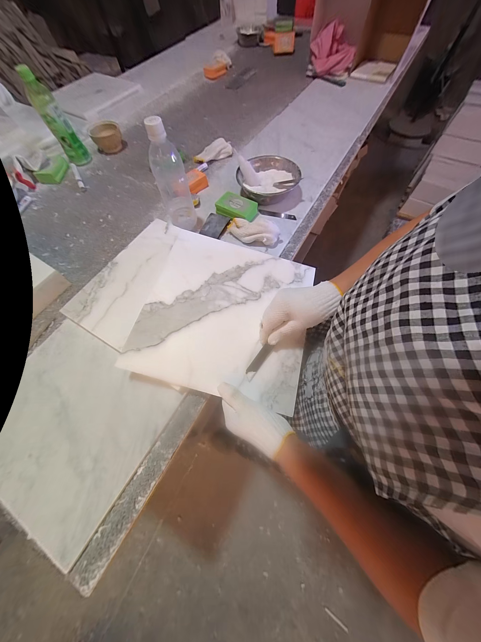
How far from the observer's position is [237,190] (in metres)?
0.578

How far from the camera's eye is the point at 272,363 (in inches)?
14.24

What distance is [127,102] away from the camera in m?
0.810

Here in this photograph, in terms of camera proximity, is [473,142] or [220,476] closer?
[220,476]

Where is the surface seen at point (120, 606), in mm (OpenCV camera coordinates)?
(-448, 1065, 763)

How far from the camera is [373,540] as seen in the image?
0.212m

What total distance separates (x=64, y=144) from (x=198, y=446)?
4.089 feet

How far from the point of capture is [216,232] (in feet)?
1.638

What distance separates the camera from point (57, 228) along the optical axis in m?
0.553

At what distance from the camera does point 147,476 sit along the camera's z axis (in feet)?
1.030

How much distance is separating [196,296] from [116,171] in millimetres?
594

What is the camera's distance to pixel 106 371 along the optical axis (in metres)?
0.373

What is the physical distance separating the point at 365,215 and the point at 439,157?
1.597 ft

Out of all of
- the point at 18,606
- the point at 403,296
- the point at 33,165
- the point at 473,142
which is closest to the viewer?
the point at 403,296

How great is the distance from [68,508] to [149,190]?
729 millimetres

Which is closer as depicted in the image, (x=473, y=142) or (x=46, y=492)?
(x=46, y=492)

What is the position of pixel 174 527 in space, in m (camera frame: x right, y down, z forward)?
(-0.279, 0.870, 0.862)

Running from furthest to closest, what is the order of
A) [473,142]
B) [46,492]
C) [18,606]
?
[473,142]
[18,606]
[46,492]

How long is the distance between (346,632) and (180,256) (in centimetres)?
136.1

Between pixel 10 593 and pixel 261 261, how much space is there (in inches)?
62.23

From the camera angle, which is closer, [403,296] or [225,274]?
[403,296]

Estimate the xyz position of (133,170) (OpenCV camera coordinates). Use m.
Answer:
(-0.342, -0.481, 0.653)

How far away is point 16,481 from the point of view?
31.1 cm
